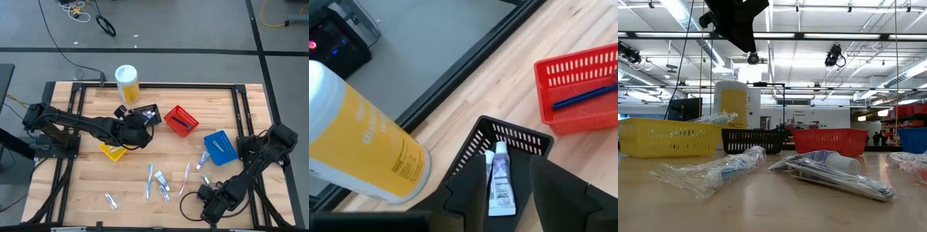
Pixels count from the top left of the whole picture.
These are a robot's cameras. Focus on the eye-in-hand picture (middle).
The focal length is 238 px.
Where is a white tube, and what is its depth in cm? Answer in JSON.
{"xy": [500, 184], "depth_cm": 31.9}
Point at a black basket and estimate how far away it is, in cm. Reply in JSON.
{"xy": [521, 172], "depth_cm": 33.6}
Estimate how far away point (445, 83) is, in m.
0.457
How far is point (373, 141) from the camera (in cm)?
27.7
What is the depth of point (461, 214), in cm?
6.1
